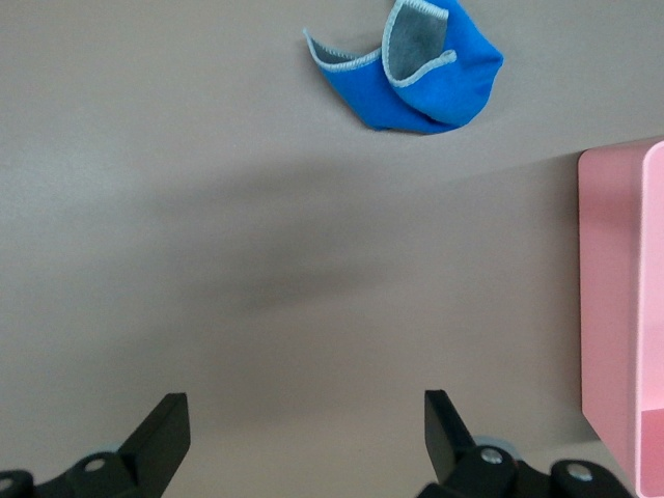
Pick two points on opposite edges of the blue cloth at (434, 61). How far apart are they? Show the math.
True size: about 12.9 cm
Opposite edges: (338, 93), (490, 43)
Size in pixels = sqrt((490 - 338)^2 + (93 - 43)^2) = 160 px
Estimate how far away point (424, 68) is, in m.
0.286
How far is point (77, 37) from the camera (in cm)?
36.3
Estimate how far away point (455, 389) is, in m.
0.451
